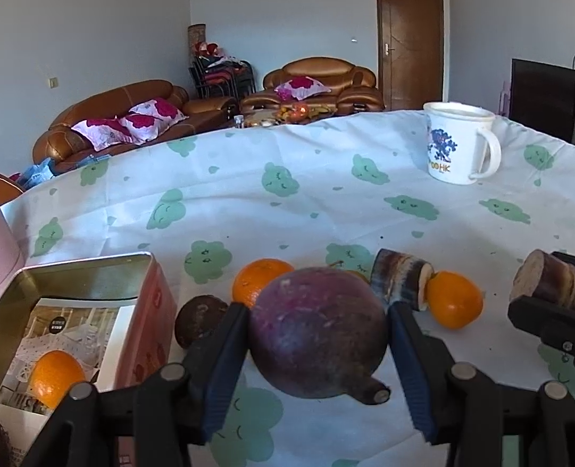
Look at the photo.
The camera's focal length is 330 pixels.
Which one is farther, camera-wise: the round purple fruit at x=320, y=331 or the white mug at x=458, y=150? the white mug
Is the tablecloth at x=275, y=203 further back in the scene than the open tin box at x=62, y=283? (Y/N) Y
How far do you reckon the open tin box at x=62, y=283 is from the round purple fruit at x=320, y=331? 241 mm
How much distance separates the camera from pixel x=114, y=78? 2730 mm
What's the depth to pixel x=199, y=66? 3676 mm
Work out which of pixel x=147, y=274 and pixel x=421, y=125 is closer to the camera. pixel x=147, y=274
